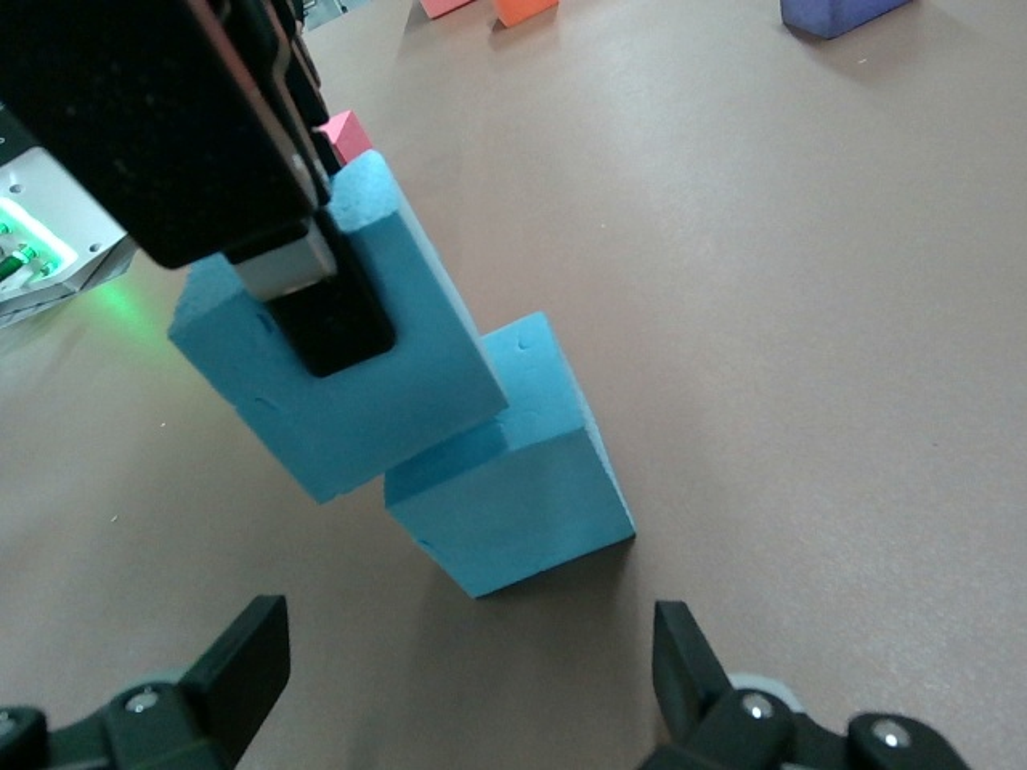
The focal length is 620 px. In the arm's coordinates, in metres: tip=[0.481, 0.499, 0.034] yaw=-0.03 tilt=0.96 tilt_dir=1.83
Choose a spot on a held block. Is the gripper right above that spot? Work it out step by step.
Held block: at (411, 382)
Going straight down, the gripper lands at: (534, 670)
Offset right in the picture ≈ 0.004 m
Offset up in the picture ≈ 0.037 m
Picture right, in the arm's axes = (cos(yaw), sin(yaw)) = (cos(-0.03), sin(-0.03)) = (1.000, -0.030)
Picture up, in the arm's axes = (-sin(yaw), cos(yaw)) = (0.030, 1.000)
Move = offset right * picture right + offset up * picture up = 0.004 * (1.000, -0.030) + 0.037 * (0.030, 1.000) = (0.005, 0.037) m
New position = tip + move = (0.481, 0.499) + (0.005, 0.037) = (0.486, 0.536) m
Distance to move = sqrt(0.005^2 + 0.037^2) = 0.037 m
Lined up (within 0.02 m)? 0.037 >= 0.02, so no
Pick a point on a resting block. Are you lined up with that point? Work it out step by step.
Resting block: at (520, 475)
Going straight down, the gripper lands at: (534, 670)
Offset right in the picture ≈ 0.016 m (measured parallel to the ground, though from here the point appears left of the landing spot)
Offset up in the picture ≈ 0.035 m
Picture right, in the arm's axes = (cos(yaw), sin(yaw)) = (cos(-0.03), sin(-0.03)) = (1.000, -0.030)
Picture up, in the arm's axes = (-sin(yaw), cos(yaw)) = (0.030, 1.000)
Move = offset right * picture right + offset up * picture up = 0.016 * (1.000, -0.030) + 0.035 * (0.030, 1.000) = (0.017, 0.035) m
New position = tip + move = (0.481, 0.499) + (0.017, 0.035) = (0.498, 0.534) m
Distance to move = sqrt(0.017^2 + 0.035^2) = 0.039 m
Lined up (within 0.02 m)? 0.039 >= 0.02, so no
